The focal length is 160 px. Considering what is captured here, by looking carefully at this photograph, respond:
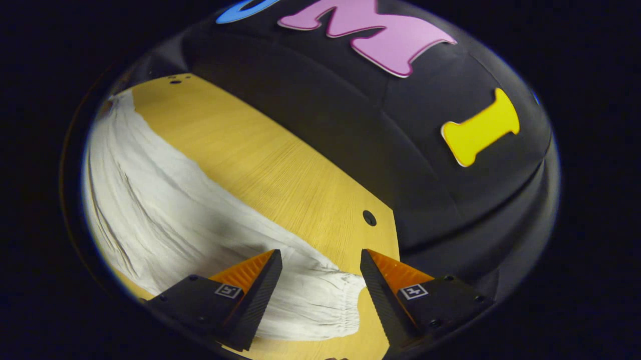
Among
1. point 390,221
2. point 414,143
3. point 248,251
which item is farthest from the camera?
point 390,221

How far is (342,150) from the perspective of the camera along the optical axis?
465mm

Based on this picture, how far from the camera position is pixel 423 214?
20.17 inches

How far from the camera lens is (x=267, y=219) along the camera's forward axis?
228 mm

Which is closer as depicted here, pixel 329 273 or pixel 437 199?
pixel 329 273

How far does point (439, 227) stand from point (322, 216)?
49.3 cm

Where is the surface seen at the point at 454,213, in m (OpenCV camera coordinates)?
(0.494, 0.125, 0.435)

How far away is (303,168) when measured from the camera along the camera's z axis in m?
0.406

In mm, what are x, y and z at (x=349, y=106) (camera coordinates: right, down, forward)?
(70, -218, 351)

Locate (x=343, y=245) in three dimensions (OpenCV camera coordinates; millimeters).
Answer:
(44, 139, 298)

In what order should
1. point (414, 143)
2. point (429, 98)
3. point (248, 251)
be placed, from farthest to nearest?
point (414, 143) → point (429, 98) → point (248, 251)

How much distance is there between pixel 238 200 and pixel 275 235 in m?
0.082

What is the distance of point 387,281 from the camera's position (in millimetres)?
80

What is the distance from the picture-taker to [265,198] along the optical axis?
26.4 centimetres

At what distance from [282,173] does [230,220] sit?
0.180m

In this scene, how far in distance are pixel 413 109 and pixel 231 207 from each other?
0.422 m

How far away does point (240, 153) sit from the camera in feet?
0.988

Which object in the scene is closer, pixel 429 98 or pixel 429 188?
pixel 429 98

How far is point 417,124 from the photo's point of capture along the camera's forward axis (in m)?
0.309

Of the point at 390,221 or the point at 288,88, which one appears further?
the point at 390,221

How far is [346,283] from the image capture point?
0.690ft

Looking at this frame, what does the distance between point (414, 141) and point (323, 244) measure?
0.347 metres

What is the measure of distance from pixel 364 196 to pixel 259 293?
46.9 cm
